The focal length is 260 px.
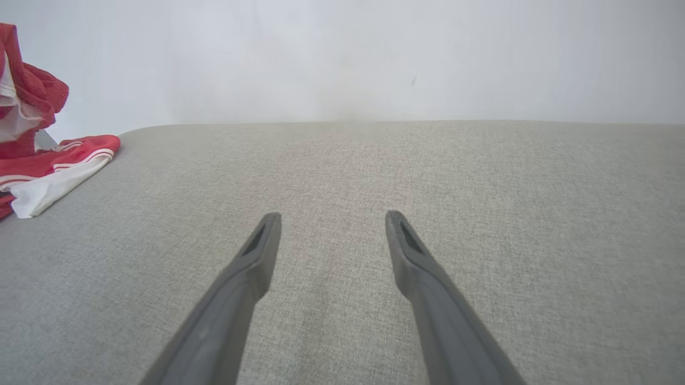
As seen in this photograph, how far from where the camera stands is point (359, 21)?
16.20 inches

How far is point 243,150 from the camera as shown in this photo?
31.8cm

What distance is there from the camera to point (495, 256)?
0.157m

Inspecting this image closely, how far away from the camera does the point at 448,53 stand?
1.319 feet

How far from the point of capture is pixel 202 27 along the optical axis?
49.8 centimetres

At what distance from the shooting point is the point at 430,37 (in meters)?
0.396

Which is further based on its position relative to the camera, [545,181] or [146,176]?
[146,176]

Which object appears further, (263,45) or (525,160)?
(263,45)

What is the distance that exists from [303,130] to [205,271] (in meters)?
0.227

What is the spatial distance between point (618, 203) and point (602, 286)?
79 millimetres

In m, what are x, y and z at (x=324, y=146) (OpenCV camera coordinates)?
(-0.023, -0.075, 0.298)

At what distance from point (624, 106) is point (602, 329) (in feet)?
1.430

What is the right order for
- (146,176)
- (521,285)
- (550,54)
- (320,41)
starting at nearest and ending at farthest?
(521,285)
(146,176)
(550,54)
(320,41)

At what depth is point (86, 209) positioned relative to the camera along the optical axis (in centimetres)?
27.6

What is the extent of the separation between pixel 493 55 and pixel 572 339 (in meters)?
0.413

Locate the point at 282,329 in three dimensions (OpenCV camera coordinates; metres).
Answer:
(-0.034, 0.066, 0.145)

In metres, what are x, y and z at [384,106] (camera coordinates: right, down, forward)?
(0.076, -0.198, 0.488)

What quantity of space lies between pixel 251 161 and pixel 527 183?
0.265 metres

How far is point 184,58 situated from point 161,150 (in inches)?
12.63

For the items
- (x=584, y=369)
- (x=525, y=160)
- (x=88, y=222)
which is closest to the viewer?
(x=584, y=369)

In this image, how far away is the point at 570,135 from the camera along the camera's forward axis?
0.815 feet

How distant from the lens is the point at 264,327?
0.148 metres
